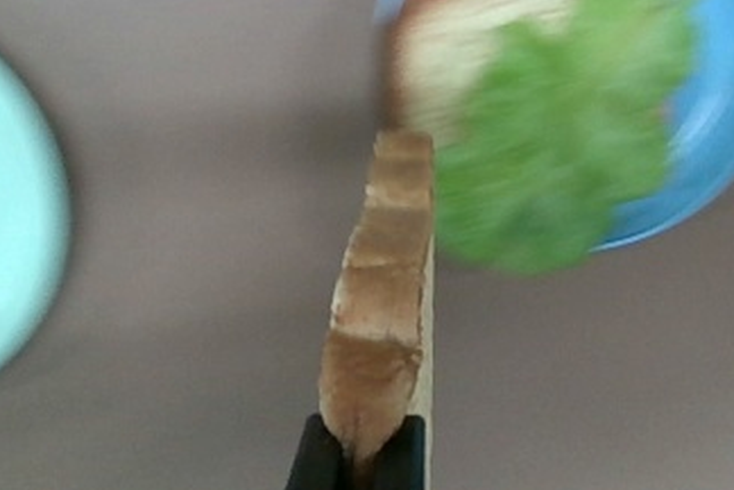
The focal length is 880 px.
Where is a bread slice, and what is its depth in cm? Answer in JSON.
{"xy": [442, 32], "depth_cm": 37.6}
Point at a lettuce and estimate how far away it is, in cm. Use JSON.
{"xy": [562, 141], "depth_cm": 36.9}
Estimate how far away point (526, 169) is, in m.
0.372
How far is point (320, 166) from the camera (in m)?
0.422
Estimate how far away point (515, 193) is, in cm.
37.6
